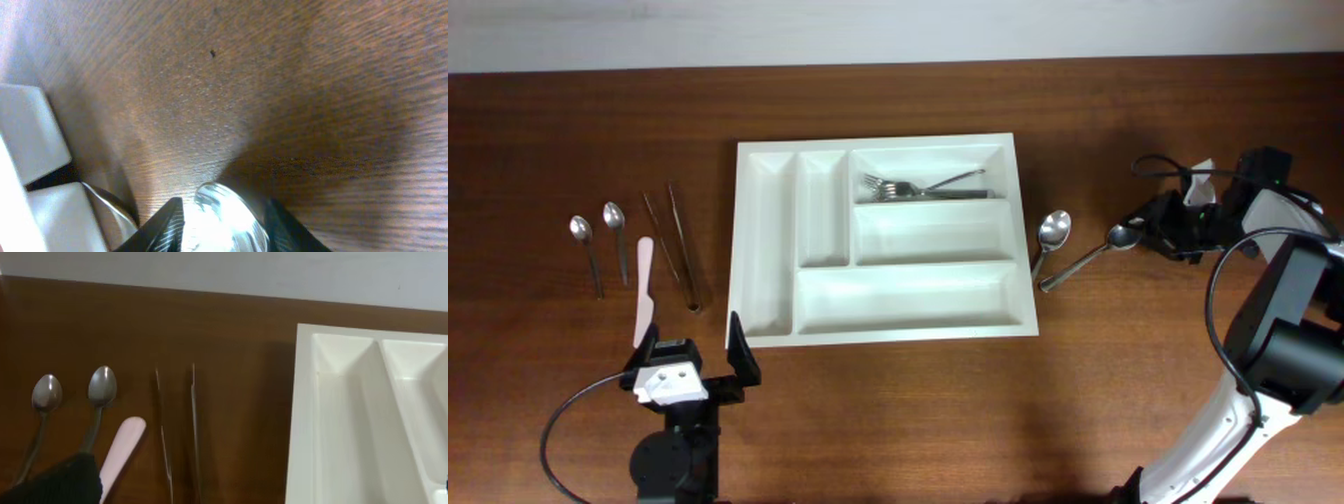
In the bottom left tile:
Prompt: Estimate how much forward motion is left before the fingertips draw level with the spoons seen at [47, 393]. Use millimetres. Number only.
Response: 229

Prompt: quick check: the spoons seen at [47, 393] left or right of the tool tip
Response: left

